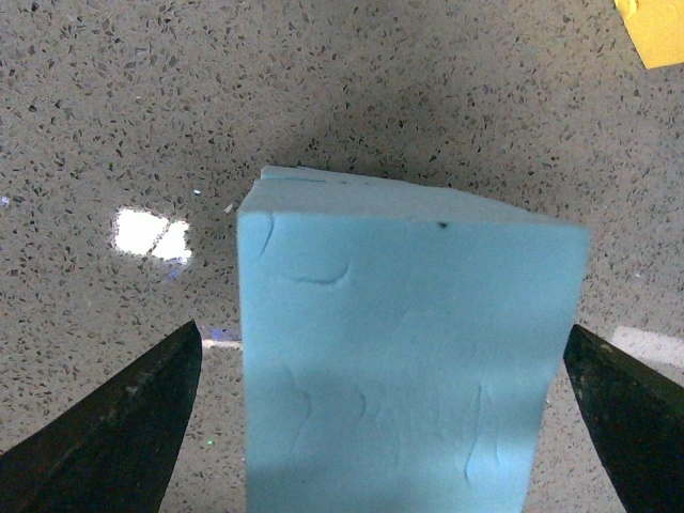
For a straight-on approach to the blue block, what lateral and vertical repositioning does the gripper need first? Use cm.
right by 0.2 centimeters, up by 2.3 centimeters
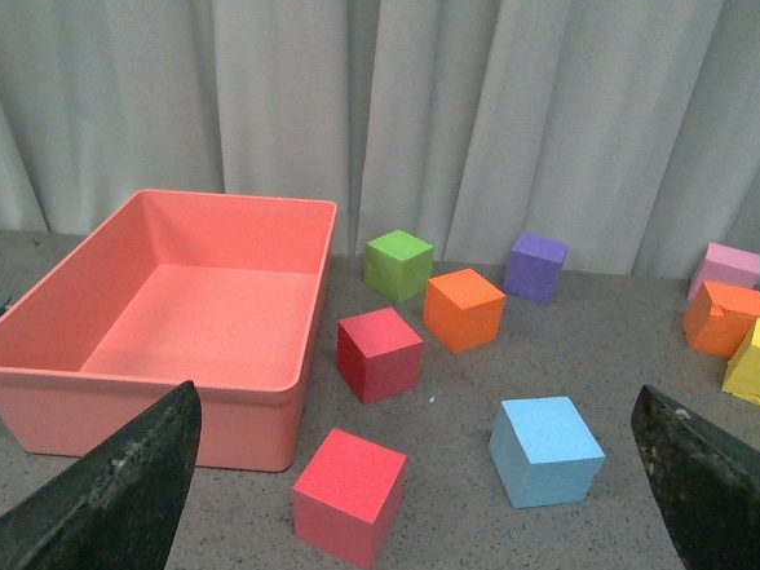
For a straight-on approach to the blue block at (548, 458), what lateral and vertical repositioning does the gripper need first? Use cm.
right by 12.5 centimeters, down by 21.7 centimeters
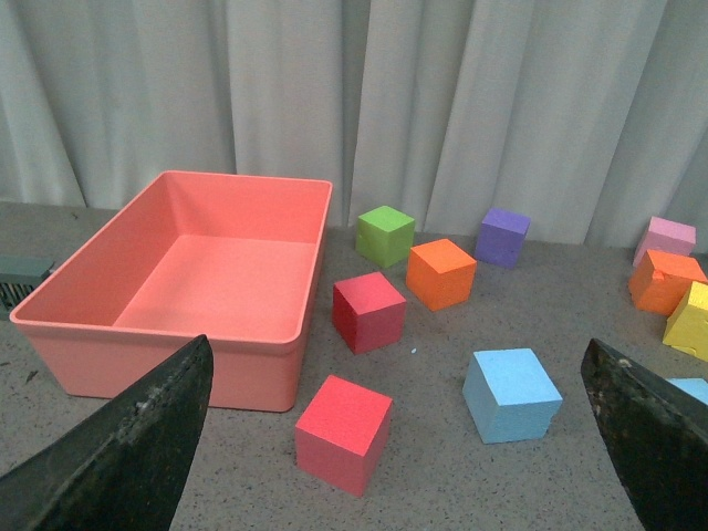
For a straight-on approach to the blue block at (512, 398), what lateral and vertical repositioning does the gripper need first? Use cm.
right by 12.7 centimeters, down by 21.6 centimeters
